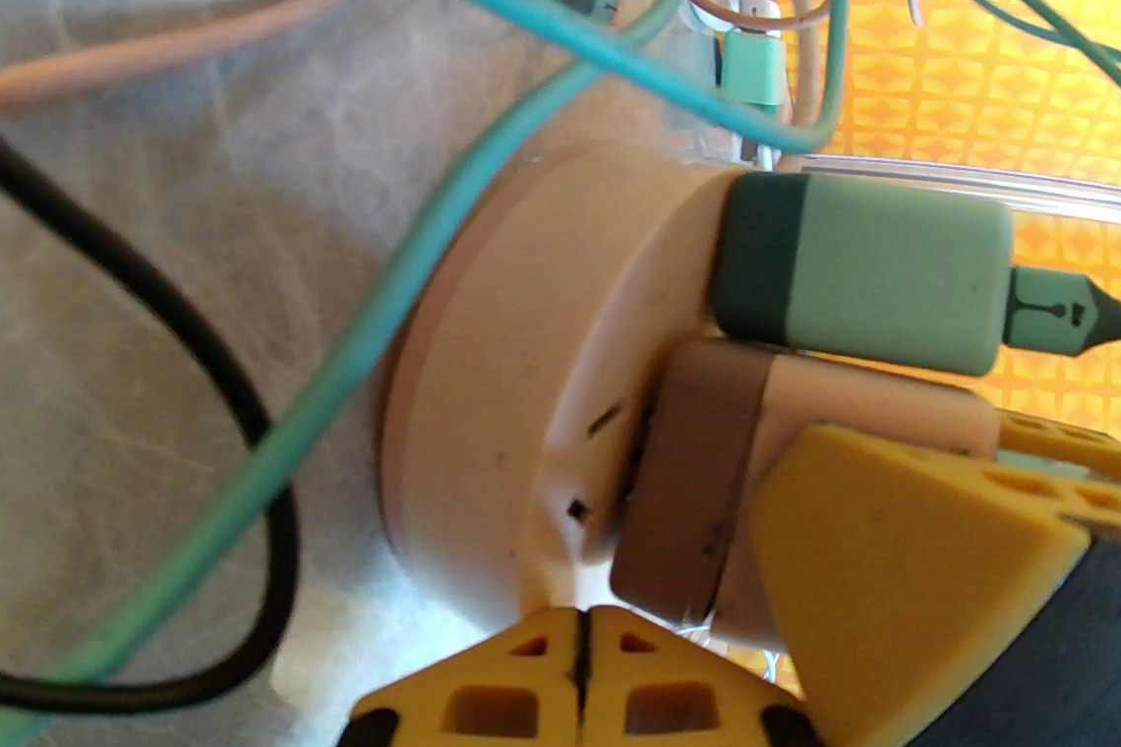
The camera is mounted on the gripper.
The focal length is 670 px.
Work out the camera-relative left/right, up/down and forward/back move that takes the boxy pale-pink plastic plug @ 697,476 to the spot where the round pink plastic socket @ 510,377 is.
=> 0.024 metres left, 0.014 metres up and 0.004 metres back.
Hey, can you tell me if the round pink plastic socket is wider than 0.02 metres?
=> Yes.
